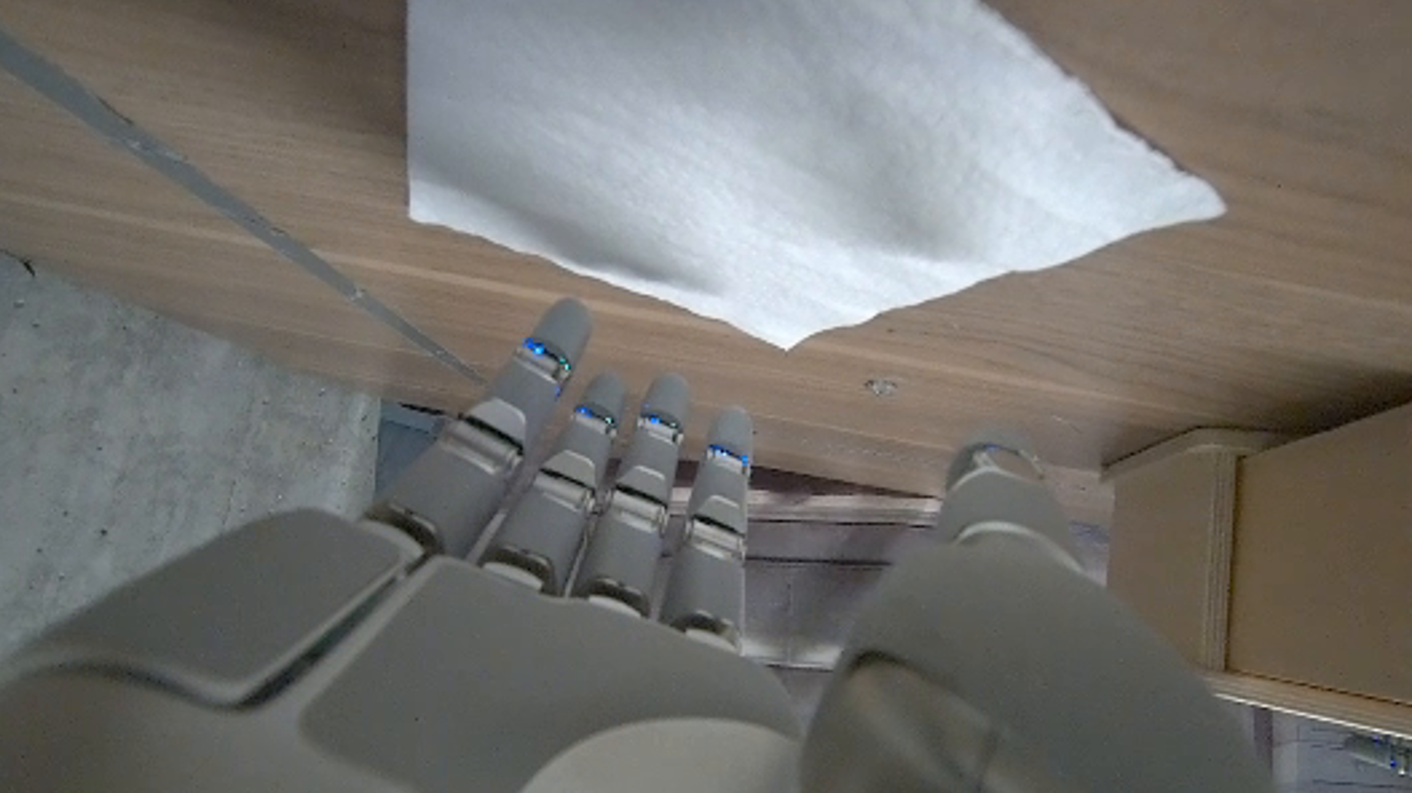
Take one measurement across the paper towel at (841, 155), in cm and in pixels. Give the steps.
Physical size ≈ 16.7 cm
Opposite edges: (411, 155), (1161, 155)
Size in pixels = 1161 - 411 = 750 px
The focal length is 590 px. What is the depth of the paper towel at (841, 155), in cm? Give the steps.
Distance from the camera = focal length × physical size / size in pixels = 590 × 16.7 / 750 = 13.1 cm
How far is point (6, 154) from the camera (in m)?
0.202
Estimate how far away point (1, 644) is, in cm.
36.9
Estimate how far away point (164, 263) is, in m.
0.301
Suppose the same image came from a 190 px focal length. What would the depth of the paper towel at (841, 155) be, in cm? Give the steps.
Distance from the camera = focal length × physical size / size in pixels = 190 × 16.7 / 750 = 4.2 cm
